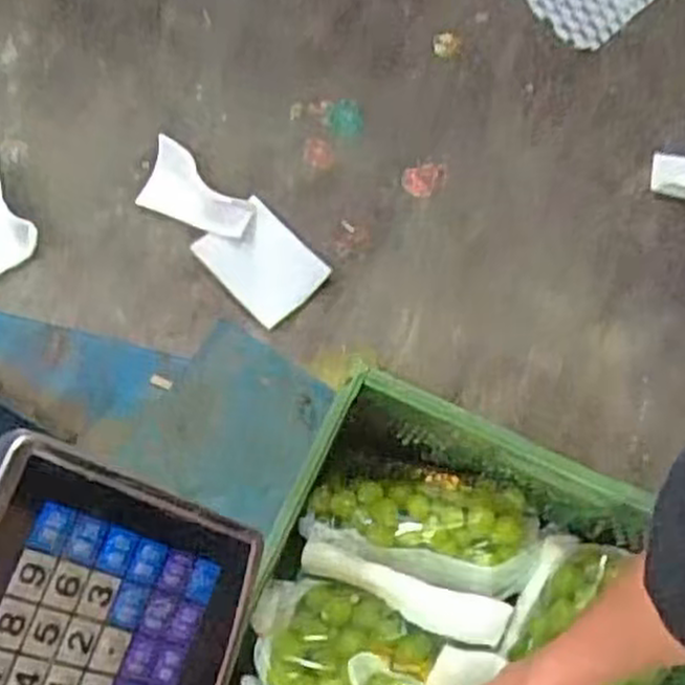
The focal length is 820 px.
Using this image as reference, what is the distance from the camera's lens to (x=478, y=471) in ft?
2.877

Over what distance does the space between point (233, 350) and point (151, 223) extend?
1.829ft

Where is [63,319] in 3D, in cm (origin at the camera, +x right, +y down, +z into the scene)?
(-50.9, -4.0, 147.6)

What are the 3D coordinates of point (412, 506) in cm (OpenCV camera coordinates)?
(7.1, 16.9, 83.9)

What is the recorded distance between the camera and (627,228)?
1715mm

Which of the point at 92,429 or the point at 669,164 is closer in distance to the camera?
the point at 92,429

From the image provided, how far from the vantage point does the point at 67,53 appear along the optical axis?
59.30 inches

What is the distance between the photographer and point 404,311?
5.181 feet

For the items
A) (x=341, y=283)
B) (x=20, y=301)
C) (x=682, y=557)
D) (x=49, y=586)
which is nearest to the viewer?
(x=49, y=586)

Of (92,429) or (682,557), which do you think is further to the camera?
(92,429)

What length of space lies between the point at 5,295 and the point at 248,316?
432mm

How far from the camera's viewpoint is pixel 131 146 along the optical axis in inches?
68.02

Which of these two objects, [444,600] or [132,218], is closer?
[444,600]

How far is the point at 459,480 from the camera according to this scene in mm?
863

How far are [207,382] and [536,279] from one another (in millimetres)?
766

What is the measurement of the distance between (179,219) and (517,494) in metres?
0.978

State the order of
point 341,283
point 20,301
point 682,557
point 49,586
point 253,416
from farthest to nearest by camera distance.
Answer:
point 341,283, point 20,301, point 253,416, point 682,557, point 49,586

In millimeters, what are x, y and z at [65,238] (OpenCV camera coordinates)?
(-504, -188, 1484)

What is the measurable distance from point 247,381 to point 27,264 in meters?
0.585

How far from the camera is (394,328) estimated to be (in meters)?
1.567

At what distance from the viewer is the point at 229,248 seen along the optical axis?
1.627 meters

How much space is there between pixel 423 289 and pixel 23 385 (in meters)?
0.784

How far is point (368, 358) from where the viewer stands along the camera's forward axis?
1.506 m
